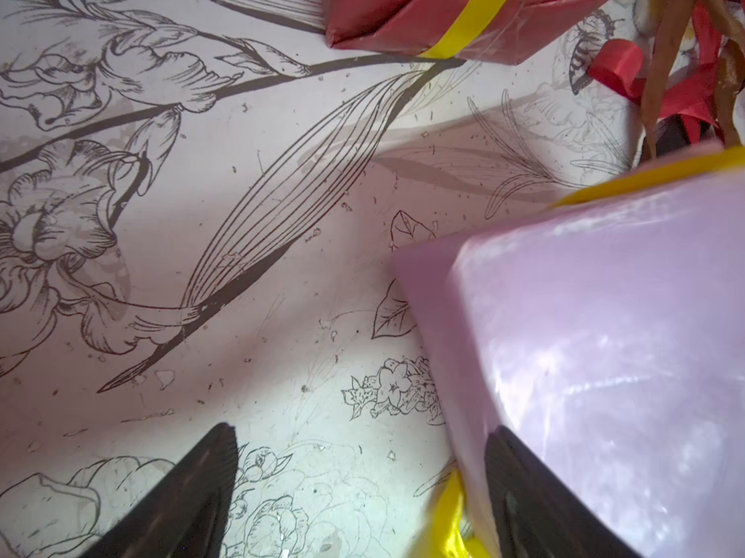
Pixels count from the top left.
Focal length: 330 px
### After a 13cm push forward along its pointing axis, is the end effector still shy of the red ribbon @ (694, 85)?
Yep.

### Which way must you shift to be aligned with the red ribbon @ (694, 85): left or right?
right

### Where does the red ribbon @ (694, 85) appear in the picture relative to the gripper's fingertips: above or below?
Above.

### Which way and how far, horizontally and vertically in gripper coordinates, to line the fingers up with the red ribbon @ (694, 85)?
Right 25.9cm, up 8.2cm.

